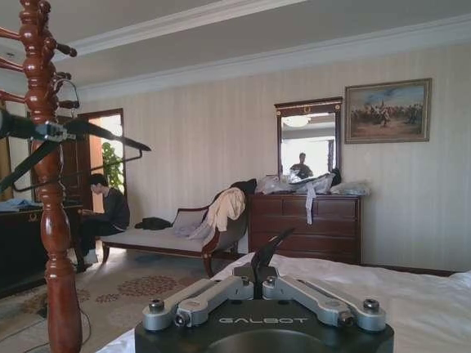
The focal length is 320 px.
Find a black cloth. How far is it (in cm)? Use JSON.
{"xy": [115, 214], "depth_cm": 404.2}
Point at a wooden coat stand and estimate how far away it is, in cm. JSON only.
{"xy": [65, 330], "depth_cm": 99.6}
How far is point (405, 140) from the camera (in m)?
3.258
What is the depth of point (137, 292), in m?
3.061
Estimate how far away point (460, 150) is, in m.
3.079
